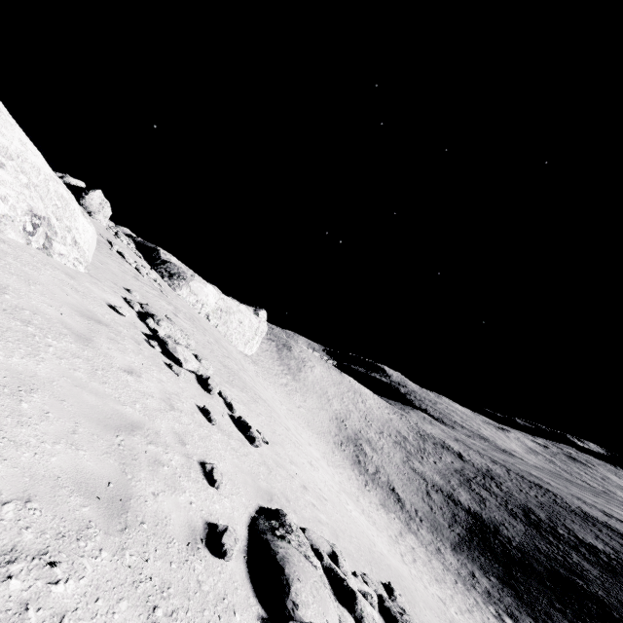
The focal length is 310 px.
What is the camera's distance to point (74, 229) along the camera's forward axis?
10703 mm

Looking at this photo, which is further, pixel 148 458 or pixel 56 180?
pixel 56 180

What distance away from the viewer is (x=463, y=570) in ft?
111

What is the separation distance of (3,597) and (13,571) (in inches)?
7.4

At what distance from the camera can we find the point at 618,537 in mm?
57688

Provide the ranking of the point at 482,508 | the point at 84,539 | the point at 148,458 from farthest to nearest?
the point at 482,508 → the point at 148,458 → the point at 84,539

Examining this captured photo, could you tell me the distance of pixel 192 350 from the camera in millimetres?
13414

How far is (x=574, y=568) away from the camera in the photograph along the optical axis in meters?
41.2

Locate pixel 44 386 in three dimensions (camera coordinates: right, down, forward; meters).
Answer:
(-3.55, 1.00, 4.14)

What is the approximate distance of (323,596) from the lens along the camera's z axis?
479 cm

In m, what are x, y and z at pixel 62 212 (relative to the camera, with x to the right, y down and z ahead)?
(-8.15, -3.24, 10.21)

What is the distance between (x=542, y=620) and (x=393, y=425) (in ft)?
145

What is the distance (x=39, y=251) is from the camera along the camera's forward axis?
28.9 ft

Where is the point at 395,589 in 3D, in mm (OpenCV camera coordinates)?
(3060, 10100, 11320)

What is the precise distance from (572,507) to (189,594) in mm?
94931

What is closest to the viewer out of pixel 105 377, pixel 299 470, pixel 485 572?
pixel 105 377

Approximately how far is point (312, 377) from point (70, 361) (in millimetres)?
63210

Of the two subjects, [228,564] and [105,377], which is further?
[105,377]

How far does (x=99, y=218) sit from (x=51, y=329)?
34.0 metres

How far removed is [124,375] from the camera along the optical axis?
6.54 meters

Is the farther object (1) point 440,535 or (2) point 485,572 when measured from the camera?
(1) point 440,535

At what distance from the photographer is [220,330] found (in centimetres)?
4312

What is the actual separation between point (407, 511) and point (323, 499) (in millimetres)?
35758
